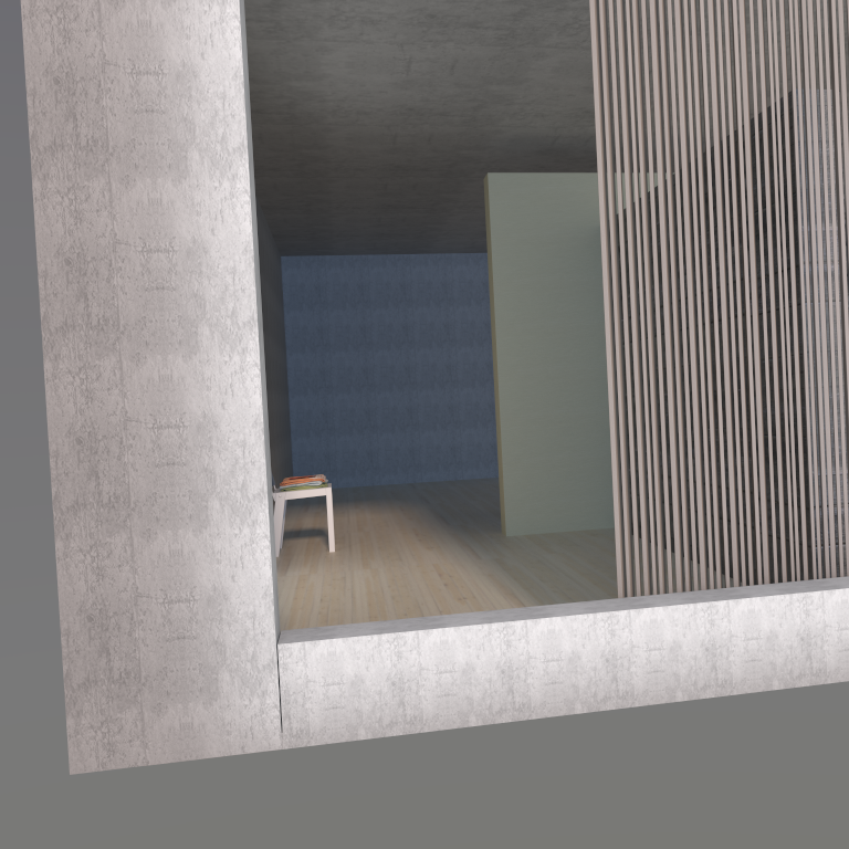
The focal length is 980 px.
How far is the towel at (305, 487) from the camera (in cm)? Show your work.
Opposite edges: (278, 489), (327, 484)
Actual size ≈ 33.2 cm
Apparent size = √((327 − 278)² + (489 − 484)²) = 49 px
Distance from the camera = focal length × actual size / apparent size = 980 × 33.2 / 49 = 664.0 cm
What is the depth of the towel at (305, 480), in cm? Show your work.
Opposite edges: (280, 483), (326, 478)
Actual size ≈ 31.0 cm
Apparent size = √((326 − 280)² + (483 − 478)²) = 46 px
Distance from the camera = focal length × actual size / apparent size = 980 × 31.0 / 46 = 660.4 cm
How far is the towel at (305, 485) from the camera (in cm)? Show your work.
Opposite edges: (279, 487), (326, 482)
Actual size ≈ 32.0 cm
Apparent size = √((326 − 279)² + (487 − 482)²) = 47 px
Distance from the camera = focal length × actual size / apparent size = 980 × 32.0 / 47 = 667.2 cm
